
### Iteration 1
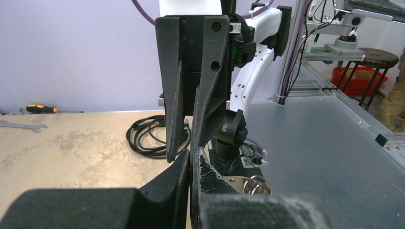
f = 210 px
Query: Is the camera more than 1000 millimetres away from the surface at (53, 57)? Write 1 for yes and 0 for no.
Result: 0
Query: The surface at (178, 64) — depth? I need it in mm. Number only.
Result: 175
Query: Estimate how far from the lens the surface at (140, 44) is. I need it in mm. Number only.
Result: 666

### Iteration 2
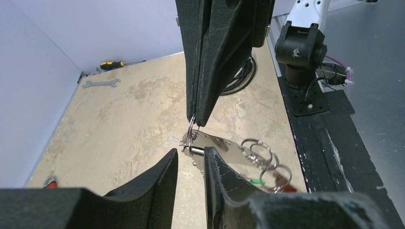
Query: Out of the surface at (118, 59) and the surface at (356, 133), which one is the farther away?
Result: surface at (118, 59)
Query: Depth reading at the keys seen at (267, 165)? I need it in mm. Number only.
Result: 403
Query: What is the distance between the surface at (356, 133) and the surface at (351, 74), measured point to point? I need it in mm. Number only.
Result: 157
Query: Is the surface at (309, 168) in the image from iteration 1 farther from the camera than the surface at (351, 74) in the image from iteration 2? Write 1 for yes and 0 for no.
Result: 1
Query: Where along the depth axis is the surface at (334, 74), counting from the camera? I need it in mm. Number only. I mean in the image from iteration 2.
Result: 475
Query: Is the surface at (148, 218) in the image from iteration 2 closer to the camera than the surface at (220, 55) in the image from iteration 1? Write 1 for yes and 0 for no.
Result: 1
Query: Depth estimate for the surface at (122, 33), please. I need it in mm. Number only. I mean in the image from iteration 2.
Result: 734
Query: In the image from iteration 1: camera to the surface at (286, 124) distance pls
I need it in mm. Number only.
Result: 686
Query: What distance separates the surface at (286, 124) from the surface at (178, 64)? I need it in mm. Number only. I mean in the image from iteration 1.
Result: 597
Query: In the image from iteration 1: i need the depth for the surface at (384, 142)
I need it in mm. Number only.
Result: 599
